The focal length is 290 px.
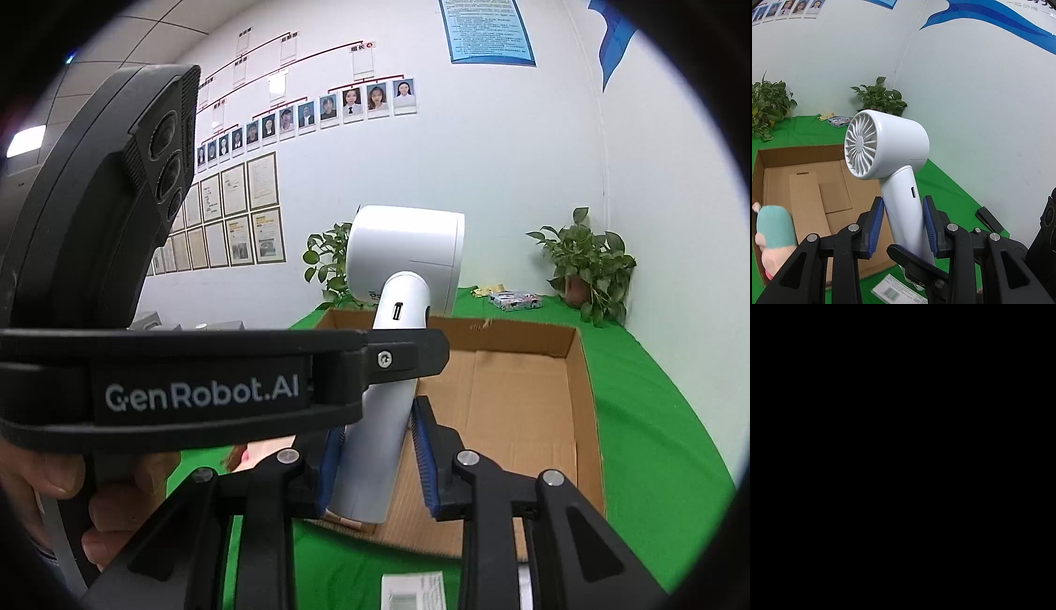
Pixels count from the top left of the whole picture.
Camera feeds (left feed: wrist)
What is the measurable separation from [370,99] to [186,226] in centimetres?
149.8

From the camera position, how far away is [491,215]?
106.9cm

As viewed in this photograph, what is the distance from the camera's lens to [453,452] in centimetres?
8.5

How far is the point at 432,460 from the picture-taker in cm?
8.3

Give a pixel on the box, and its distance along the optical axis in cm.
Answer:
(582, 400), 32.5 cm

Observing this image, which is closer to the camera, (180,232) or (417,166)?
(417,166)

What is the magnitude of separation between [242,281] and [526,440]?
171.9 cm

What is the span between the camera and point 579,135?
781 millimetres

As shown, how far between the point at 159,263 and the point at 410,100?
7.309 ft

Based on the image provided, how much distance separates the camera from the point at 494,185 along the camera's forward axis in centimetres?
101.6

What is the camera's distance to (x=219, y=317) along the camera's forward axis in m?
1.818

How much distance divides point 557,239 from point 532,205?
176 millimetres

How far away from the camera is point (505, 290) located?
108.8 centimetres

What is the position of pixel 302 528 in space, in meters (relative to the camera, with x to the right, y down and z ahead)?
(-0.090, 0.240, 0.270)

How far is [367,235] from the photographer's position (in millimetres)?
141

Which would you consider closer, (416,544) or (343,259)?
(416,544)

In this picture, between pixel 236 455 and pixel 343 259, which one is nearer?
pixel 236 455

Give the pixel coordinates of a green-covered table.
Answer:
[657, 423]

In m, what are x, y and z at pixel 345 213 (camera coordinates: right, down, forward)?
(-0.151, -0.519, 1.272)
